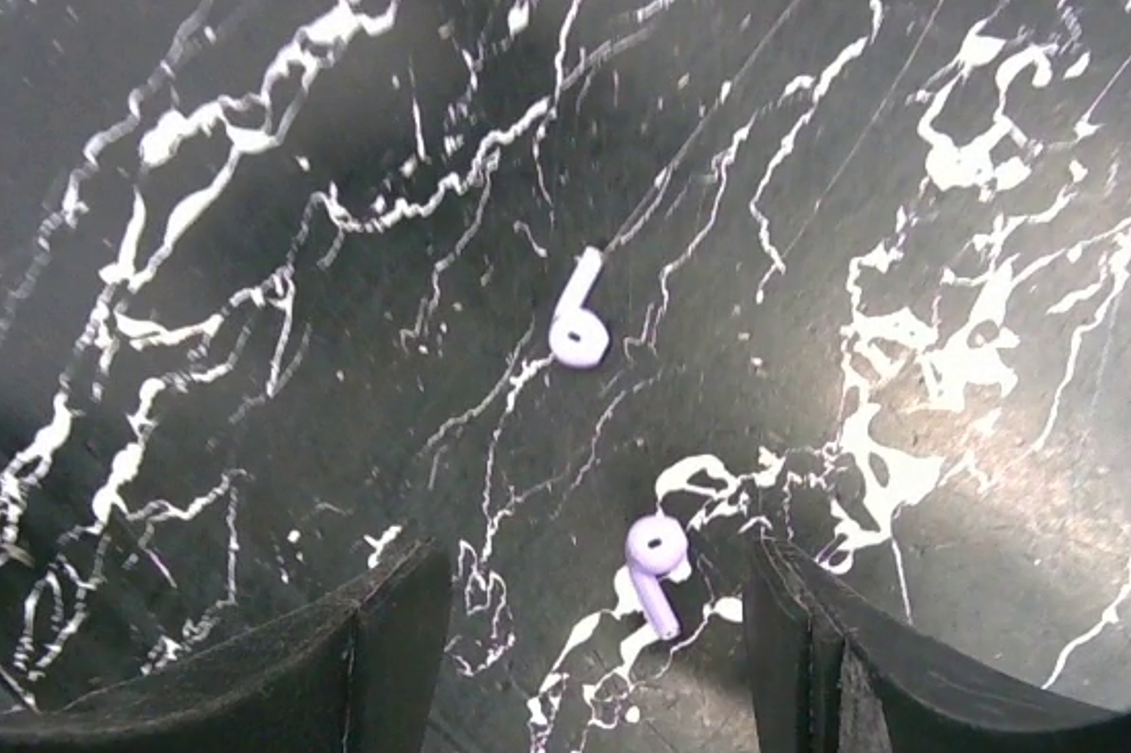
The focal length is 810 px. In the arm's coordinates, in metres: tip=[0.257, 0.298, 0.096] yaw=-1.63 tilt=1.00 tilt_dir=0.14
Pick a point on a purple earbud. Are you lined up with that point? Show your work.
Purple earbud: at (659, 542)
Spot straight below the gripper: (678, 547)
Offset right in the image ~ -0.005 m
Offset up in the image ~ 0.001 m
Image right, in the arm's axes = (cos(yaw), sin(yaw)) = (cos(-1.63), sin(-1.63)) = (-0.059, -0.998)
Image up, in the arm's axes = (-sin(yaw), cos(yaw)) = (0.998, -0.059)
Move = offset right * image right + offset up * image up = -0.005 * (-0.059, -0.998) + 0.001 * (0.998, -0.059) = (0.001, 0.005) m
Goal = tip + move = (0.257, 0.298) + (0.001, 0.005) = (0.258, 0.303) m
Distance to move = sqrt(0.001**2 + 0.005**2) = 0.005 m
Lined up (within 0.02 m)? 0.005 < 0.02, so yes
